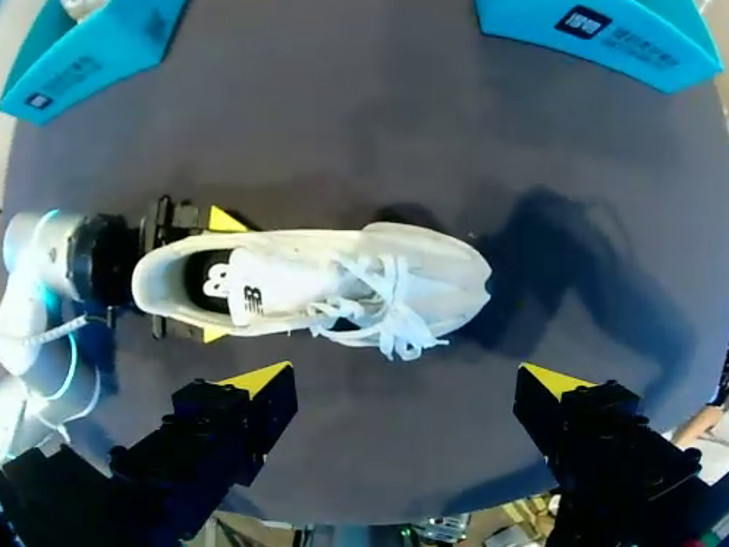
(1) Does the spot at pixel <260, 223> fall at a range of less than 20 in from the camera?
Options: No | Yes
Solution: Yes
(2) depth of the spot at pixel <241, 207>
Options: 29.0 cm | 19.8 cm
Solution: 29.0 cm
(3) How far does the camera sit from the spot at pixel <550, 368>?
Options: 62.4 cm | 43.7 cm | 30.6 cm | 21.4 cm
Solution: 30.6 cm
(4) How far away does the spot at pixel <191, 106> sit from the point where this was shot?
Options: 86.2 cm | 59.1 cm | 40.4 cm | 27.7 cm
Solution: 27.7 cm
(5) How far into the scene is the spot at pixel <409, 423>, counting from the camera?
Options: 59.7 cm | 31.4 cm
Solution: 31.4 cm
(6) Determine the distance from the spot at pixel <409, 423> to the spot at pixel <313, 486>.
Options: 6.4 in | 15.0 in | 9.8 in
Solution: 6.4 in
